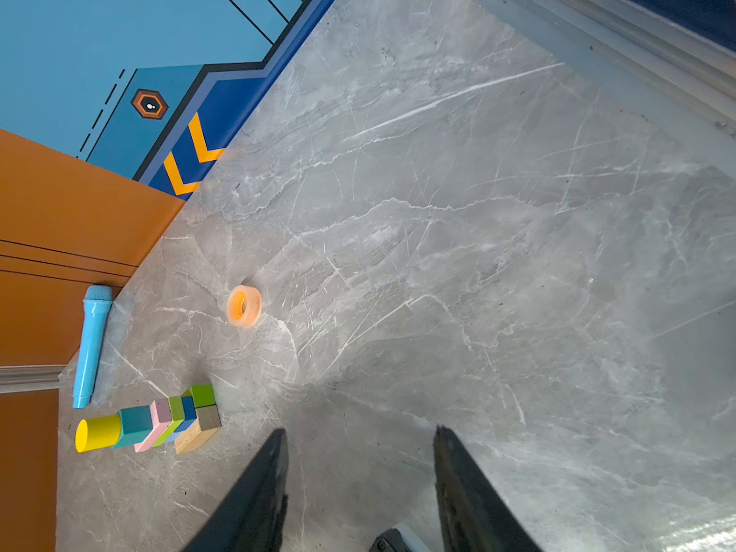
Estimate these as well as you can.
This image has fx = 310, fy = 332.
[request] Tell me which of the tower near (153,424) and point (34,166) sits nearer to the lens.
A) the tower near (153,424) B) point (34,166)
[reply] A) the tower near (153,424)
